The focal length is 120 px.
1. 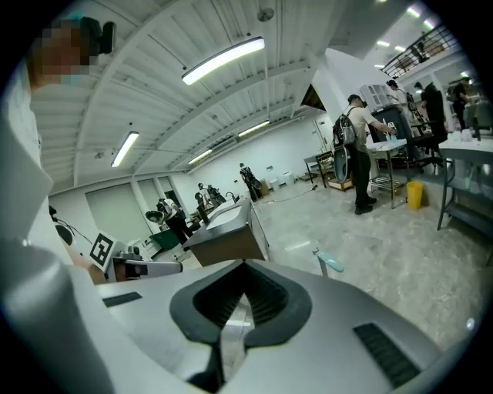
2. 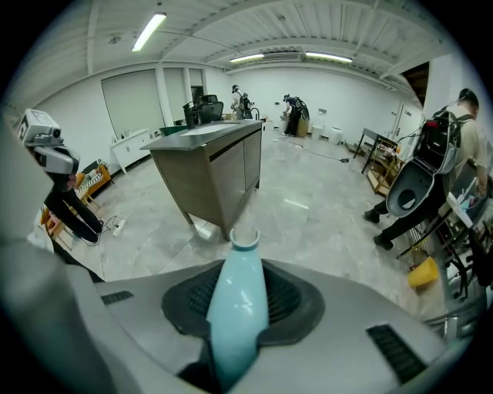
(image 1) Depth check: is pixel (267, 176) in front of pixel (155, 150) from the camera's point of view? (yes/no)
No.
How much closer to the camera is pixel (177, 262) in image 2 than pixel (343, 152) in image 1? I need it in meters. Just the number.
0.40
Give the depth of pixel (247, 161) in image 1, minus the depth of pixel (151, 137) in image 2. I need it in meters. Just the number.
2.02
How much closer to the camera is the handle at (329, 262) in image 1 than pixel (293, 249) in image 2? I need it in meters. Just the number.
0.58
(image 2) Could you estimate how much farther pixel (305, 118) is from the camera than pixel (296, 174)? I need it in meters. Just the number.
1.28
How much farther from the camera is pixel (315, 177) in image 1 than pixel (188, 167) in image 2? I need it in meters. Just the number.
3.31
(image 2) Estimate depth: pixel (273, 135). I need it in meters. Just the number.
3.45
